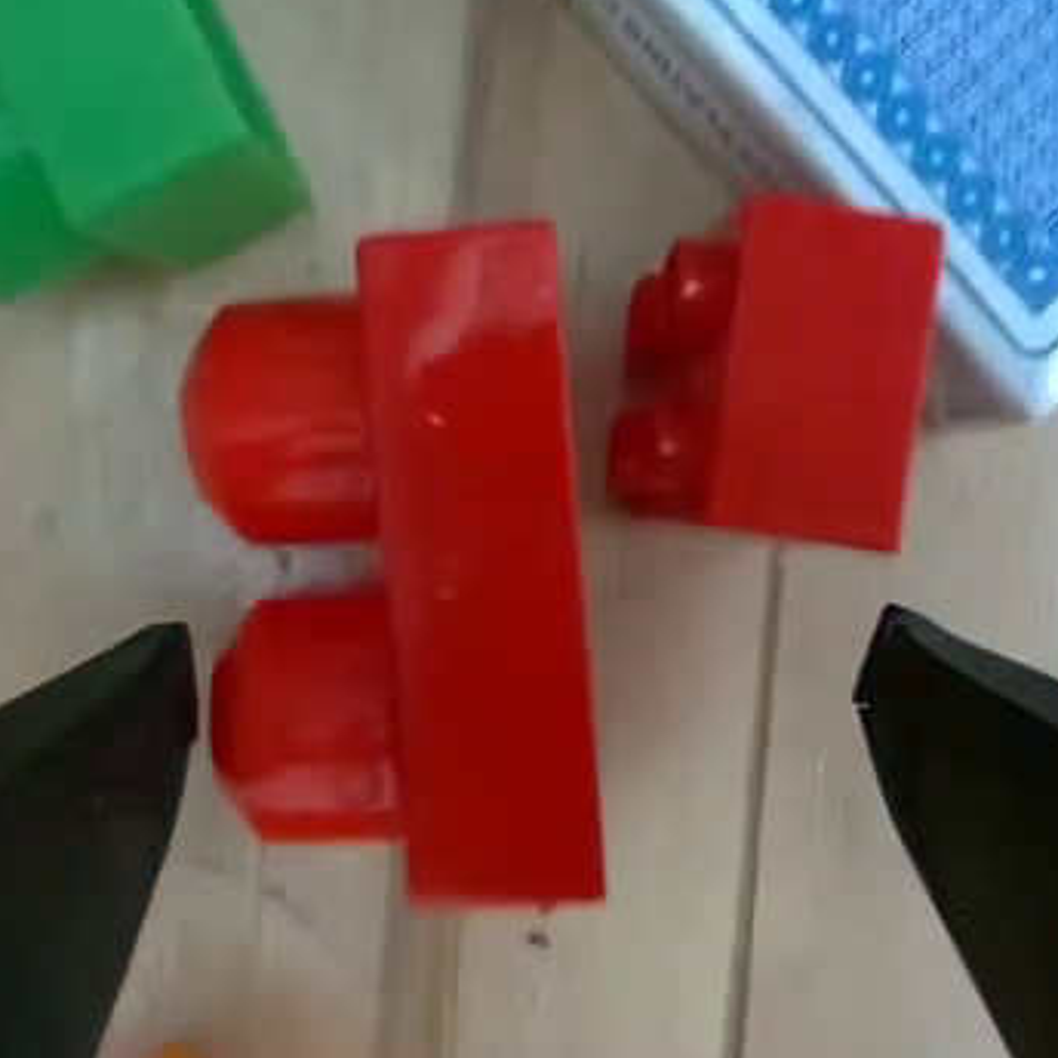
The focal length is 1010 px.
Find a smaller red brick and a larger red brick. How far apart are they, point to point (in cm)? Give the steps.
Smaller red brick: at (782, 373), depth ≈ 9.3 cm
Larger red brick: at (410, 601), depth ≈ 9.2 cm
Offset across the image ≈ 4.0 cm
Depth offset = 9.3 − 9.2 = 0.1 cm
Total distance = √(offset across the image² + depth offset²) = √(4.0² + 0.1²) = 4.0 cm
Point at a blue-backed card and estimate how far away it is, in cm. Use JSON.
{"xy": [1044, 130], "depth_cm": 10.6}
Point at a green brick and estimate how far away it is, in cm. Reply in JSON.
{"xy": [59, 115], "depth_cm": 9.0}
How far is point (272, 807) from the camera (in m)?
0.100
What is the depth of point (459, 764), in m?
0.092
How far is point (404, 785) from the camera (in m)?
0.093
